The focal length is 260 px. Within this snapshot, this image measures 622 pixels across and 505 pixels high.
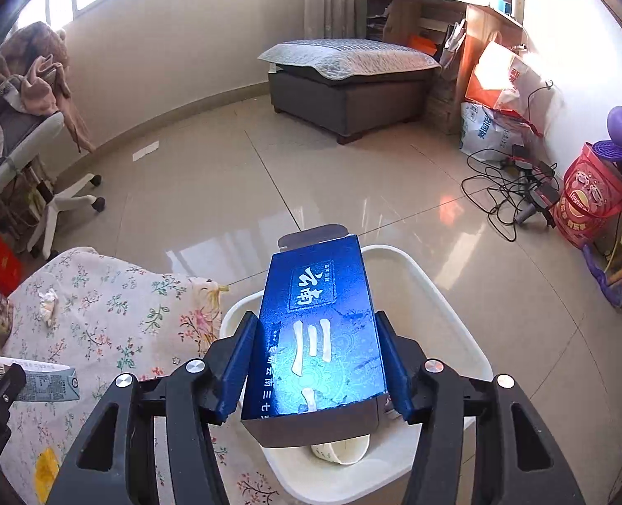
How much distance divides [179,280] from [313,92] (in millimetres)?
878

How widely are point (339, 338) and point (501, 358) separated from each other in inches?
21.89

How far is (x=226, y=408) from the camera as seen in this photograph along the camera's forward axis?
0.212ft

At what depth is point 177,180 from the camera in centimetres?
86.5

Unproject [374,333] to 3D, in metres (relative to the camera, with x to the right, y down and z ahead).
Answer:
(0.025, 0.031, 0.094)

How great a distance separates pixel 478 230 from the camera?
0.630 meters

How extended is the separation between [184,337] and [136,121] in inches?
64.26

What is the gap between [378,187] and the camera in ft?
2.473

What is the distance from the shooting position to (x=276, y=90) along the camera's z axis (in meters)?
1.037

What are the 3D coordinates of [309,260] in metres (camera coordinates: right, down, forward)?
(-0.001, 0.004, 0.142)

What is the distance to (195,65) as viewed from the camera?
1107 mm

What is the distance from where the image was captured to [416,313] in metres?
0.282

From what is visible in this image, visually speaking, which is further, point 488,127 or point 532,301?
point 488,127

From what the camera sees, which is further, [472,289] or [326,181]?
[326,181]

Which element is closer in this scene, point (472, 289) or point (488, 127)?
point (472, 289)

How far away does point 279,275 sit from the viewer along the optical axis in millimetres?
138

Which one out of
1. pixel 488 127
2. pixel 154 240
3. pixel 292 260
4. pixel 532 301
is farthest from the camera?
pixel 488 127

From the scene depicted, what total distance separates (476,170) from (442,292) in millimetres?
613

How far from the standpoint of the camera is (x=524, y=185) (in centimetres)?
70.2

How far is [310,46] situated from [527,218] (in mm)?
1006

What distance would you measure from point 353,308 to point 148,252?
0.745 meters

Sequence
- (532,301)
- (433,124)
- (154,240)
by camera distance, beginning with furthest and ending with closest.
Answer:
(433,124) → (154,240) → (532,301)

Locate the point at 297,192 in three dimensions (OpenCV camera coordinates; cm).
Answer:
(-4.2, -18.2, 75.7)
